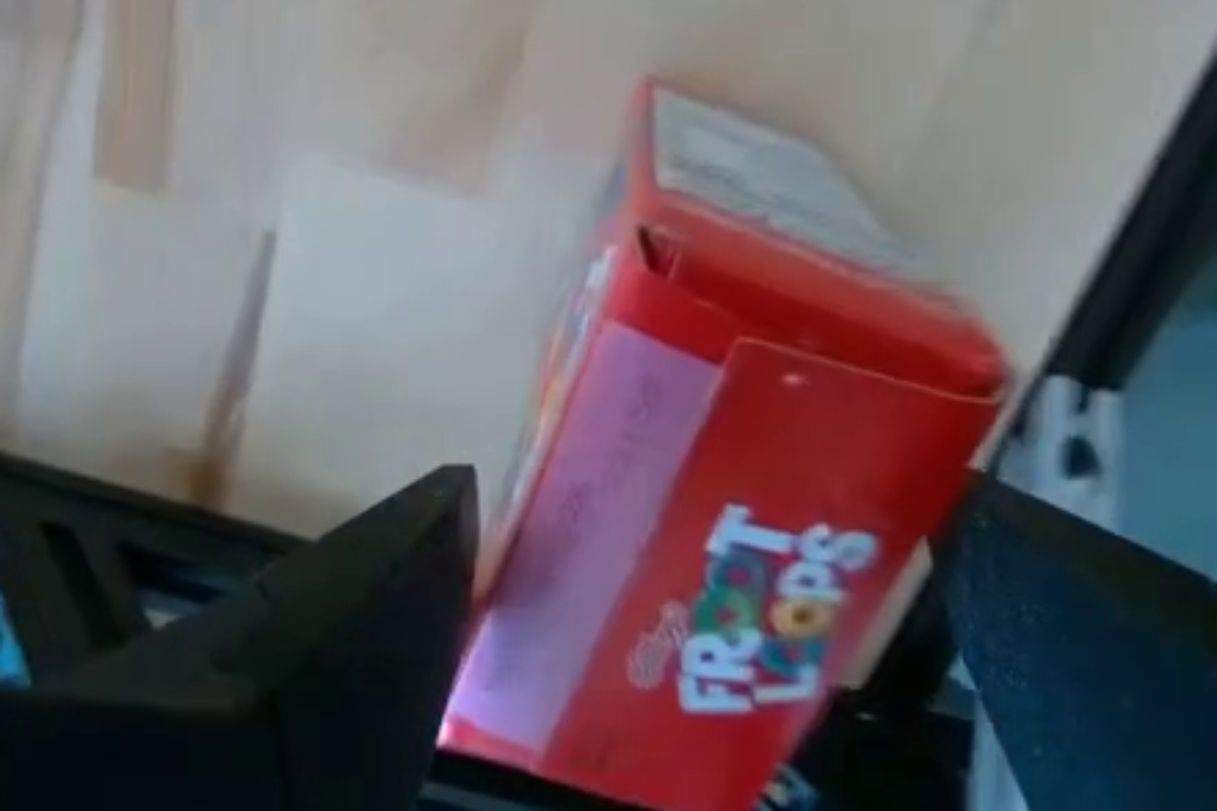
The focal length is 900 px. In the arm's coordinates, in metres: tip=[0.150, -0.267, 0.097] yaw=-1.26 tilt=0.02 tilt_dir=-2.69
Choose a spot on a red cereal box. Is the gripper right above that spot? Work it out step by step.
Red cereal box: at (782, 500)
Where the gripper would land: (718, 510)
Gap right in the picture ≈ 0.006 m
Gap up in the picture ≈ 0.008 m
Picture right, in the arm's axes = (cos(yaw), sin(yaw)) = (cos(-1.26), sin(-1.26)) = (0.306, -0.952)
Picture up, in the arm's axes = (-sin(yaw), cos(yaw)) = (0.952, 0.306)
Move = gap right × picture right + gap up × picture up = 0.006 × (0.306, -0.952) + 0.008 × (0.952, 0.306) = (0.009, -0.003) m
Goal = tip + move = (0.150, -0.267) + (0.009, -0.003) = (0.159, -0.270) m
Distance to move = √(0.009² + (-0.003)²) = 0.009 m
Lined up (within 0.02 m)? 0.009 < 0.02, so yes
